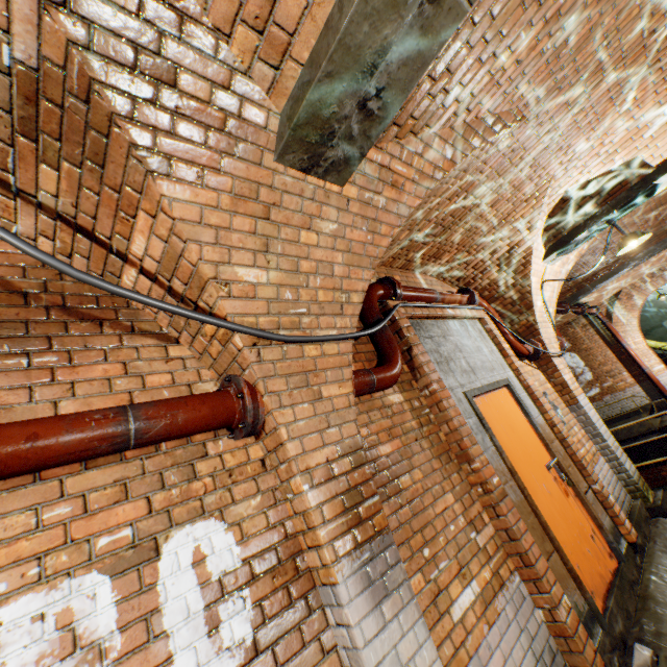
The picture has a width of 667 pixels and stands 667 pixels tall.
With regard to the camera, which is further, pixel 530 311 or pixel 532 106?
pixel 530 311

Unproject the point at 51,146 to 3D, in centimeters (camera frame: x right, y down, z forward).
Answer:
(-128, -85, 152)

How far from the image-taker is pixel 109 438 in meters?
1.49

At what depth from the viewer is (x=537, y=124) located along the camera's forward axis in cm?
323

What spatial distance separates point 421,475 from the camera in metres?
2.71

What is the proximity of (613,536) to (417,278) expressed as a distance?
3.84 m

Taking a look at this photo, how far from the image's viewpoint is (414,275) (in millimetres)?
4855

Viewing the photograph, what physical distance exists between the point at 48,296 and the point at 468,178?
3723 mm

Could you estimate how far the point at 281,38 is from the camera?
1566mm

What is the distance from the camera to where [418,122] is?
2381mm

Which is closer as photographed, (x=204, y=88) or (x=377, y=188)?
(x=204, y=88)

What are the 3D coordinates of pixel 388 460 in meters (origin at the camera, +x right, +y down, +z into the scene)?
(0.43, 0.99, 2.60)

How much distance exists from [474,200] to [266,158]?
9.72 ft

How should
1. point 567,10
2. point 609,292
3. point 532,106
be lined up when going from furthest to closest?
point 609,292 > point 532,106 > point 567,10

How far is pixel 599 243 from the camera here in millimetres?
7273

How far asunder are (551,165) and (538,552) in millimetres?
4031

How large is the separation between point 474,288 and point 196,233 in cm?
484

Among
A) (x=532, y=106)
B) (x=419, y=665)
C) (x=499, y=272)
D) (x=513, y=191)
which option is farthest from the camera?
(x=499, y=272)

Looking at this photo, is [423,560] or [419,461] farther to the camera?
[419,461]

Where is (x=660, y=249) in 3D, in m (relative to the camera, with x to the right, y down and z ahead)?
(7.85, -2.02, 8.02)

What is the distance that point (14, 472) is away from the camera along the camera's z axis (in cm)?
129

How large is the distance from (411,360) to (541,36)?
2.67m

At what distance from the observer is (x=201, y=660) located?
1395mm
